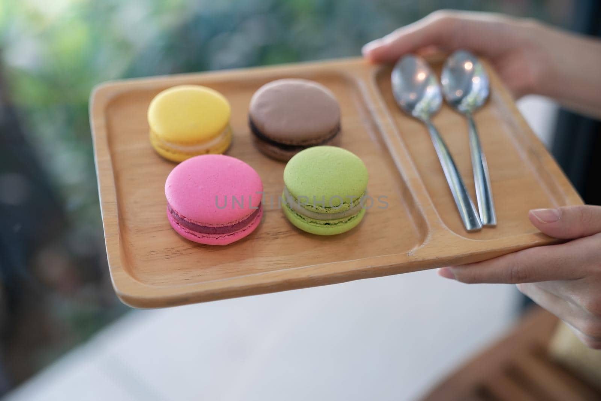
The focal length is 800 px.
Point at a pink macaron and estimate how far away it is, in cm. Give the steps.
Position in the image: (214, 199)
Opposite edges: (165, 194), (260, 204)
Size in pixels = √((260 − 165)² + (204 − 194)²) = 96 px
Real size ≈ 4.5 cm
Depth = focal length × real size ÷ size in pixels = 800 × 4.5 ÷ 96 = 37.5 cm
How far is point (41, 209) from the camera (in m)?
0.518
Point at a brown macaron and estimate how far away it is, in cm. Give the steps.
Position in the image: (293, 117)
Opposite edges: (249, 124), (339, 109)
Size in pixels = √((339 − 249)² + (124 − 109)²) = 91 px
Real size ≈ 4.7 cm
Depth = focal length × real size ÷ size in pixels = 800 × 4.7 ÷ 91 = 41.3 cm
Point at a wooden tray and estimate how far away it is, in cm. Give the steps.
Position in the image: (278, 239)
Opposite edges: (101, 203), (562, 174)
Size in pixels = √((562 − 101)² + (203 − 174)²) = 462 px
Real size ≈ 23.2 cm
Depth = focal length × real size ÷ size in pixels = 800 × 23.2 ÷ 462 = 40.2 cm
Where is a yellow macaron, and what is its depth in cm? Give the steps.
Position in the image: (189, 122)
Opposite edges: (149, 125), (229, 120)
Size in pixels = √((229 − 149)² + (125 − 120)²) = 80 px
Real size ≈ 4.1 cm
Depth = focal length × real size ÷ size in pixels = 800 × 4.1 ÷ 80 = 41.0 cm
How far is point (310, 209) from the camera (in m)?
0.382
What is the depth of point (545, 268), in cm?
37.6
